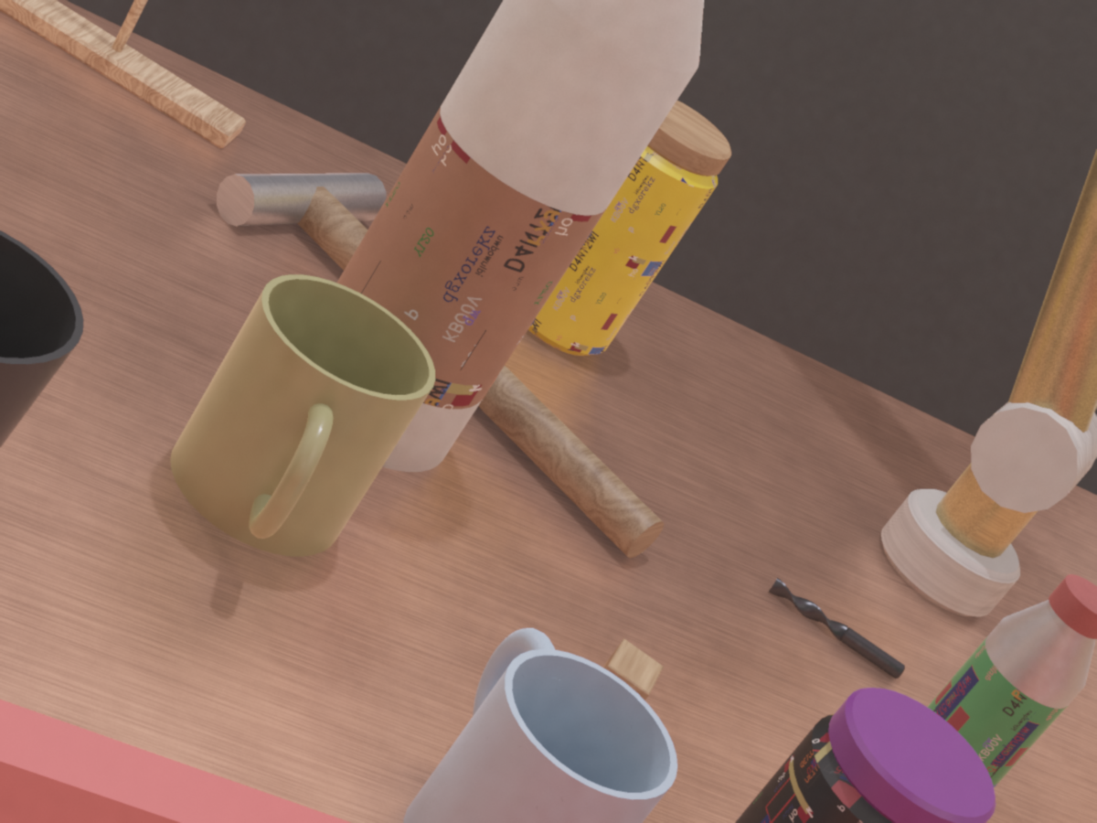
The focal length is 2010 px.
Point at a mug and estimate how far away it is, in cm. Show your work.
Pixel: (301, 415)
Edges: (234, 537), (370, 299)
Size in the image = sqrt((370 - 234)^2 + (537 - 299)^2) = 274 px
Real size ≈ 11.9 cm
Distance = focal length * real size / size in the image = 2010 * 11.9 / 274 = 87.3 cm
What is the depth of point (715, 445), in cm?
115.8
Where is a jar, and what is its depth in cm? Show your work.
Pixel: (634, 234)
Edges: (561, 351), (709, 122)
Size in the image = sqrt((709 - 561)^2 + (351 - 122)^2) = 273 px
Real size ≈ 15.3 cm
Distance = focal length * real size / size in the image = 2010 * 15.3 / 273 = 112.6 cm
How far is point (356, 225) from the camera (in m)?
1.07
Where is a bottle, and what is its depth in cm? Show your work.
Pixel: (1023, 676)
Edges: (988, 636), (1067, 706)
Size in the image = sqrt((1067 - 988)^2 + (706 - 636)^2) = 106 px
Real size ≈ 4.8 cm
Distance = focal length * real size / size in the image = 2010 * 4.8 / 106 = 91.0 cm
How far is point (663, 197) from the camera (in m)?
1.09
